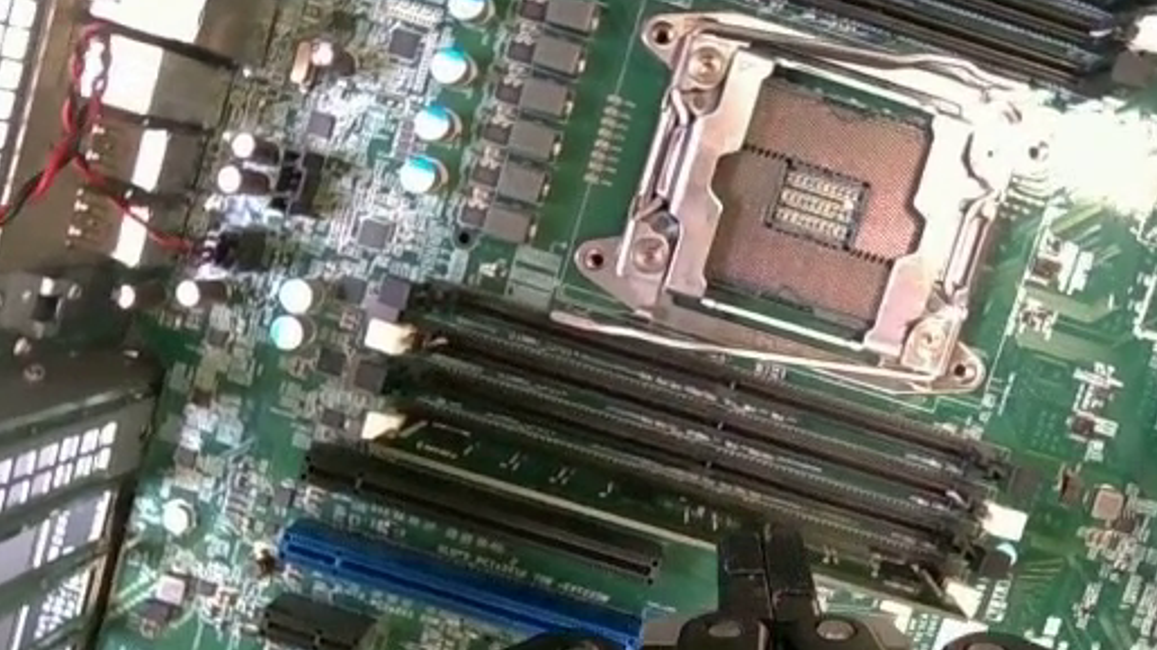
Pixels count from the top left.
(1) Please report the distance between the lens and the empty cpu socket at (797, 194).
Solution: ~21.2 cm
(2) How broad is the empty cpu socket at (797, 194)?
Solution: ~5.1 cm
